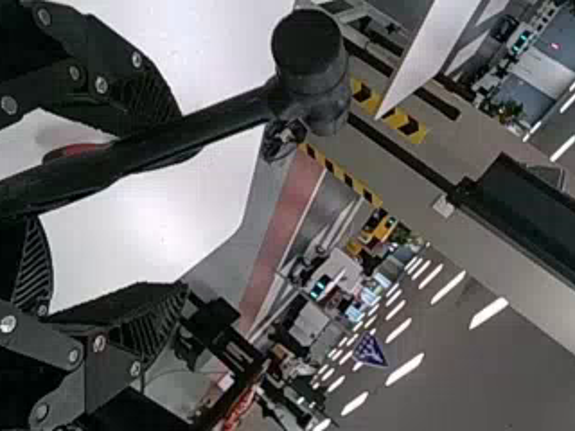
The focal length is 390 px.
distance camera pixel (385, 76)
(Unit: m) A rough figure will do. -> The z-distance from the camera to pixel (385, 76) is 2.50 m.
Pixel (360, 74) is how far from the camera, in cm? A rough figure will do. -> The z-distance from the camera to pixel (360, 74) is 255 cm.
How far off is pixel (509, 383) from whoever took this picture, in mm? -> In camera coordinates, pixel (509, 383) has a depth of 3486 mm.
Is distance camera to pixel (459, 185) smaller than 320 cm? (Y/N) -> Y
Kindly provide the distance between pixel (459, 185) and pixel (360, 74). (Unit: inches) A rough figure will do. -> Measured in 3D, the distance from pixel (459, 185) to pixel (360, 74) is 49 in.
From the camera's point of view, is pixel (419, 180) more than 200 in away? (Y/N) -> N
